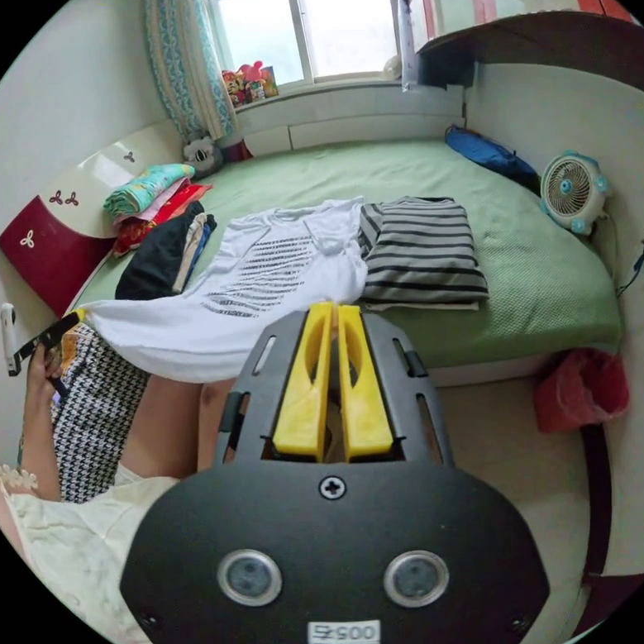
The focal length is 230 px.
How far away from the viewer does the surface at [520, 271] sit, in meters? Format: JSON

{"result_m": 0.399}

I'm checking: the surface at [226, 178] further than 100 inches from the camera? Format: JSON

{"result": false}

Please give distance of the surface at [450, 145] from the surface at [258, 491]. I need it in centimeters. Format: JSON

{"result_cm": 165.3}

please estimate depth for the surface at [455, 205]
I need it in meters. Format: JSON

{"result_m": 0.468}

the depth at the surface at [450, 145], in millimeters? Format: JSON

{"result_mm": 1003}

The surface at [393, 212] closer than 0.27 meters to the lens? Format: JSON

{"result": false}

